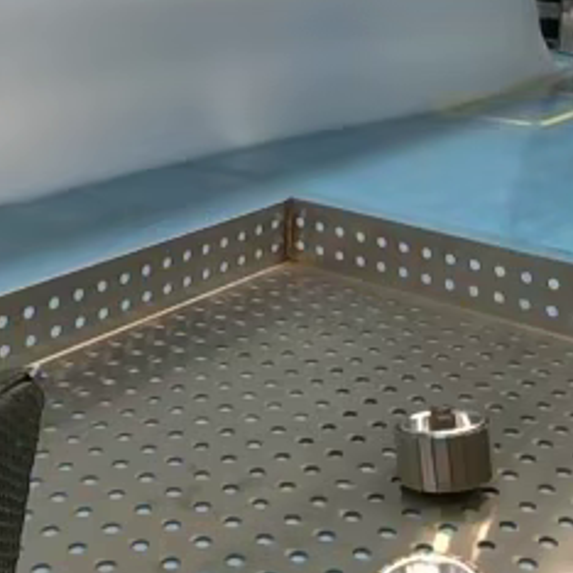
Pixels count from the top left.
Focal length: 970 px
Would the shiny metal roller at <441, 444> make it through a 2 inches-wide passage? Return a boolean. True
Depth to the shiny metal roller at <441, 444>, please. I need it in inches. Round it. 14 inches
